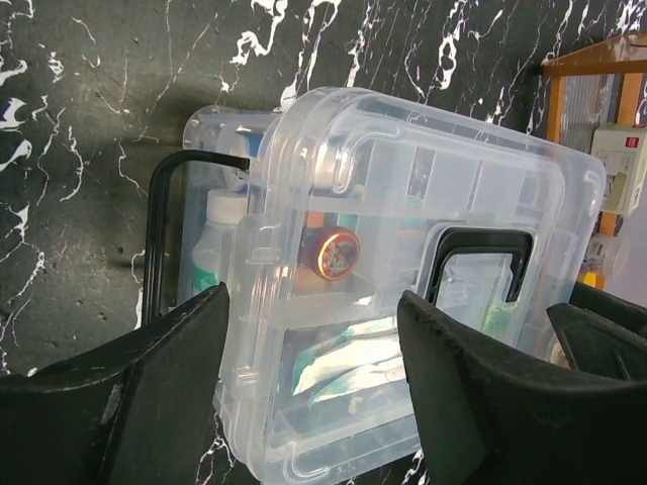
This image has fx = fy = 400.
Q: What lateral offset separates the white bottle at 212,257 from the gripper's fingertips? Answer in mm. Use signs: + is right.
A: -60
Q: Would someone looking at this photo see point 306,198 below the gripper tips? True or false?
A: False.
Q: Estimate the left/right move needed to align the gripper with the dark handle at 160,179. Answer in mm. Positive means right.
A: -66
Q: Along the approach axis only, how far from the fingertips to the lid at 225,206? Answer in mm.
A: 83
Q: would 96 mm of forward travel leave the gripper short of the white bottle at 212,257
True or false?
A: False.
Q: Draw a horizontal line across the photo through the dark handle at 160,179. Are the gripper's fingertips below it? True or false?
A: True.
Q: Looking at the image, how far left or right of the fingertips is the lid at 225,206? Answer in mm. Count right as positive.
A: -51
